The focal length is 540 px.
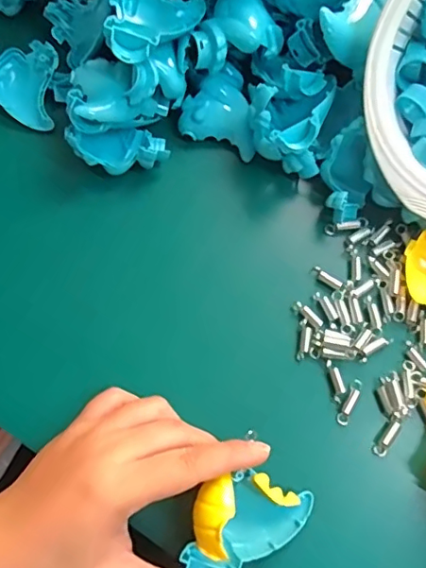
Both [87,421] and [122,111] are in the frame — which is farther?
[122,111]

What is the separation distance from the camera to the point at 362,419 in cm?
33.2

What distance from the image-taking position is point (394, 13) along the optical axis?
30.6cm

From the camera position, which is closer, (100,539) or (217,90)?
(100,539)

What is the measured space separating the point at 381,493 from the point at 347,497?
20 millimetres

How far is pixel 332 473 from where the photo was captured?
33.3 cm

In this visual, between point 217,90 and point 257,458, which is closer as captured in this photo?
point 257,458

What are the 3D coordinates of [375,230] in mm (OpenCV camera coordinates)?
(110, -37, 364)

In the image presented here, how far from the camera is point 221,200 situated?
15.19 inches

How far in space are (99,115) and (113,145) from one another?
0.035m

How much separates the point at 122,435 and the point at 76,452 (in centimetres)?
2.5

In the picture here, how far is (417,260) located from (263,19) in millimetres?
183

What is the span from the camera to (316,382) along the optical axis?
344mm

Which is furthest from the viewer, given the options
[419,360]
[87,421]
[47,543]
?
[419,360]

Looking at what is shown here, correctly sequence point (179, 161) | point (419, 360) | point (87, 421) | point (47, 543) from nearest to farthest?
point (47, 543)
point (87, 421)
point (419, 360)
point (179, 161)

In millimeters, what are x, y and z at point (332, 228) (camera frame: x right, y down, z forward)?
(82, -38, 368)

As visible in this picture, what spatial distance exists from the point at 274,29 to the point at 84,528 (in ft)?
1.031

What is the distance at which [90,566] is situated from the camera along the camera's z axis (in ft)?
0.870

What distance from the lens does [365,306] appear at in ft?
1.147

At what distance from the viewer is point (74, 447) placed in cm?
28.8

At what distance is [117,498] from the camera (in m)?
0.265

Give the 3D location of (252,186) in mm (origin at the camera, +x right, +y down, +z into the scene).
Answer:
(28, -70, 385)

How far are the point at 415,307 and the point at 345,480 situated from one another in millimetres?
118
